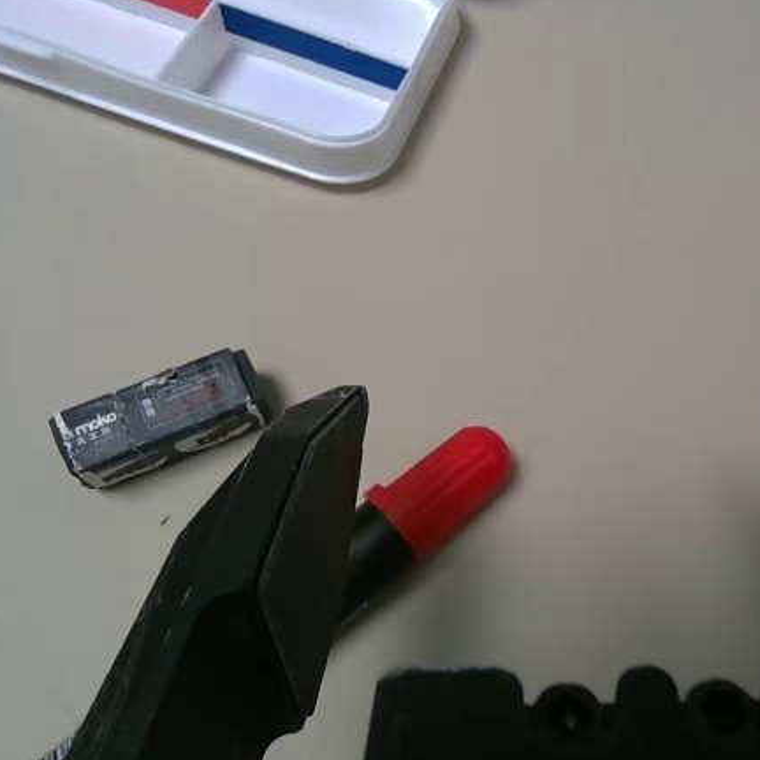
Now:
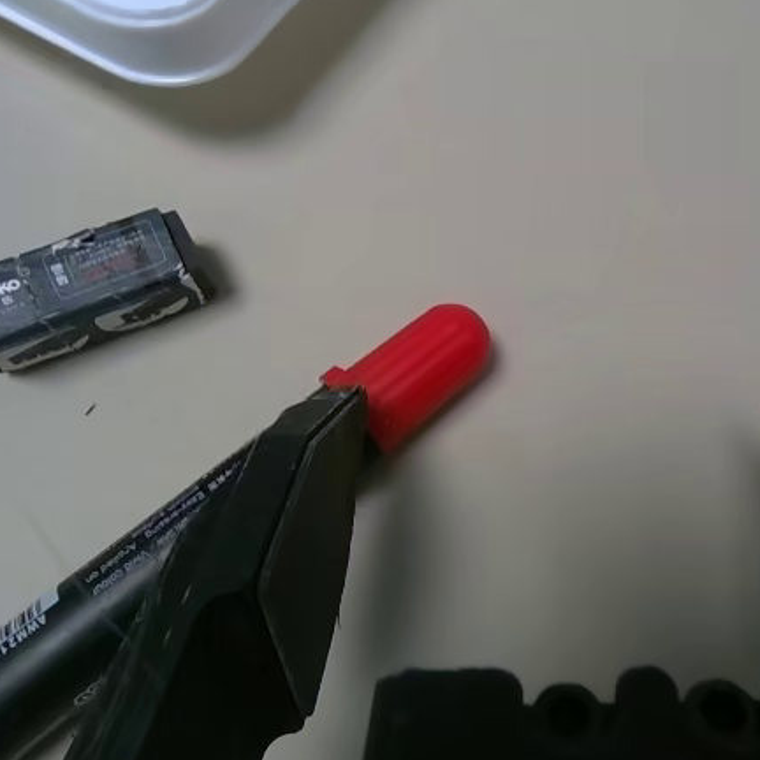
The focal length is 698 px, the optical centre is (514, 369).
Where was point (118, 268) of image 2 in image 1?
[197, 401]
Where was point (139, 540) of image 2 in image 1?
hidden
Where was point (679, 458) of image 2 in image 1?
[679, 561]
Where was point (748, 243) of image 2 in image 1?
[738, 365]
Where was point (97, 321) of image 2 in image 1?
[176, 445]
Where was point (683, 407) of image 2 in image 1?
[682, 515]
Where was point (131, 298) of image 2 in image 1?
[205, 425]
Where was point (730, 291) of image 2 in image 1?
[723, 408]
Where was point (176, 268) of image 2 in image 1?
[245, 400]
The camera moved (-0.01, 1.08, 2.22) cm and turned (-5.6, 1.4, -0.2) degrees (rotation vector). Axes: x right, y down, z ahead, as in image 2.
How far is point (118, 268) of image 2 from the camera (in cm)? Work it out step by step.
In image 1: (197, 401)
Lens distortion: small
Without the rotation = (197, 401) rotated by (5.6, -1.4, 0.2) degrees = (176, 332)
Disparity in y = 332 - 268 = 64 px
Pixels from centre = 332 - 369 = -37 px
Depth = (focal length × move down - pixels from centre × move ahead) / disparity = (698 × 1.08 - (-37) × 2.22) / 64 = (753.84 - (-82.14)) / 64 = 835.98 / 64 = 13.1 cm
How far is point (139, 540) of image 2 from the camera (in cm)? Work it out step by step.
In image 1: hidden, so can't triangulate
Depth ≈ 11.4 cm
